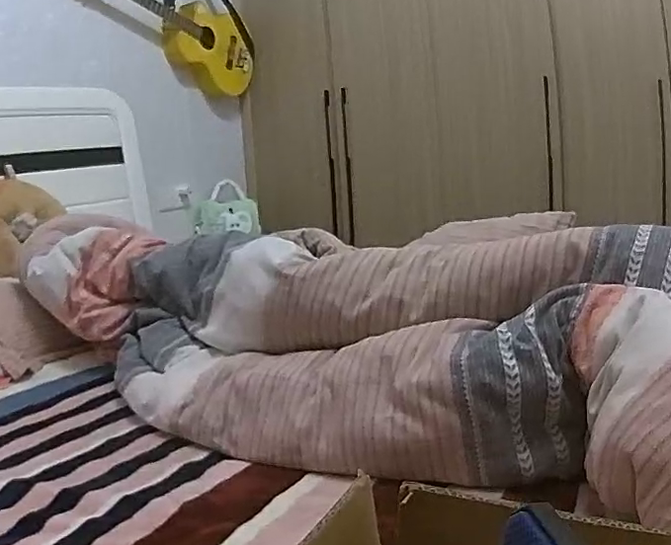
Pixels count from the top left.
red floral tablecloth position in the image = red floral tablecloth not found
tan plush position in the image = column 0, row 229
